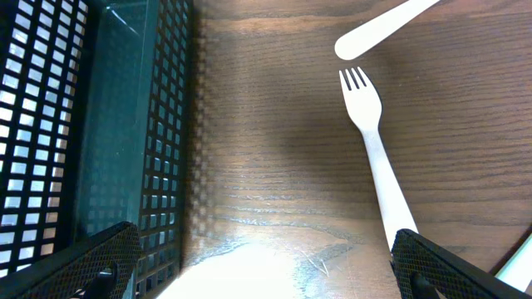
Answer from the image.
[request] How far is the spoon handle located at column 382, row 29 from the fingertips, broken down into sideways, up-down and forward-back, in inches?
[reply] 3.9in right, 2.7in up, 6.9in forward
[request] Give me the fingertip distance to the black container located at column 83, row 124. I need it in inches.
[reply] 9.2in
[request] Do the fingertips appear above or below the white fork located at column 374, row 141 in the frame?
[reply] below
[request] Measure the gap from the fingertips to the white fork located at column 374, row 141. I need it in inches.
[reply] 5.9in
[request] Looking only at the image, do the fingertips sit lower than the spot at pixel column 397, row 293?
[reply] no
